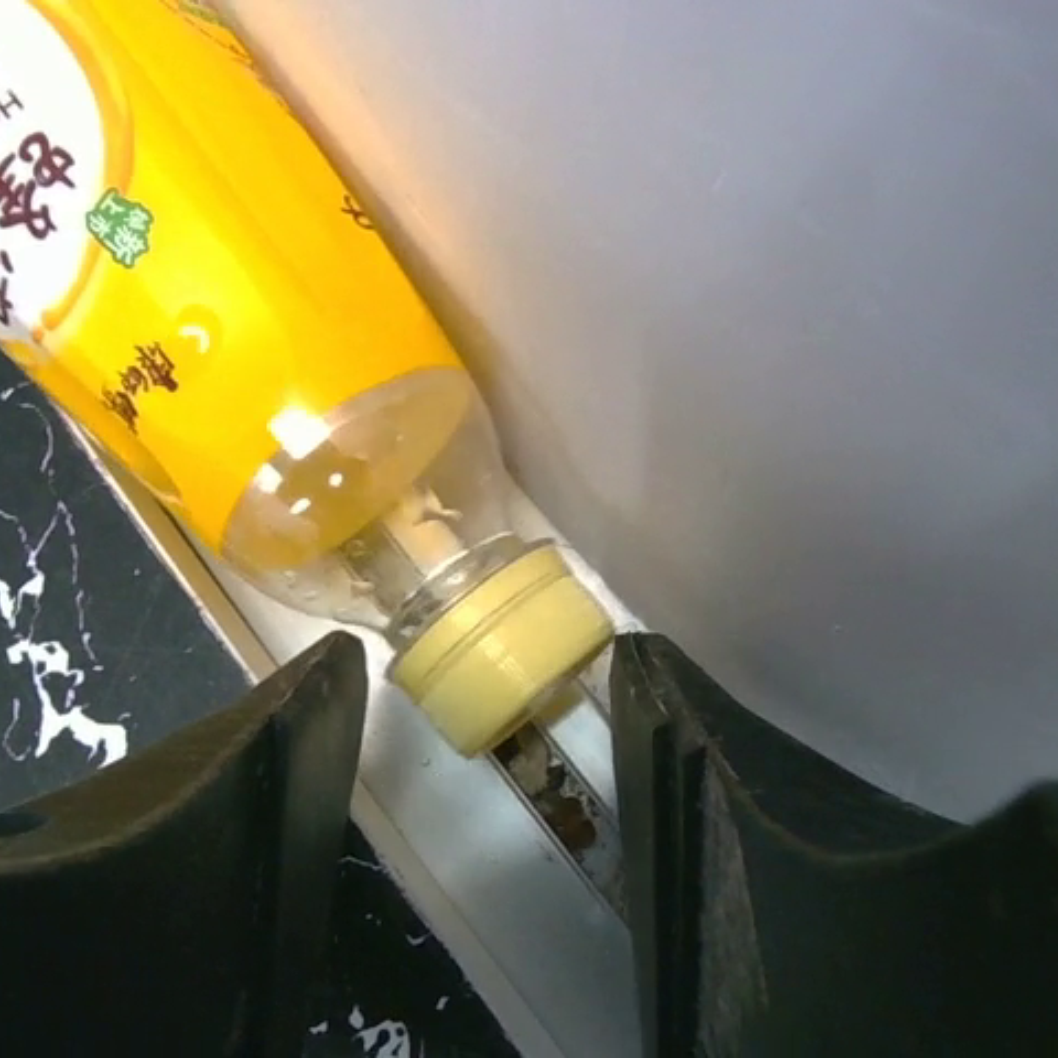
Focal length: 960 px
- distance the yellow bottle @ (84, 164) to the yellow cap @ (525, 629): 8.2 cm
- estimated width of the yellow cap: 1.6 cm
- the yellow cap tip-to-tip length: 2.6 cm
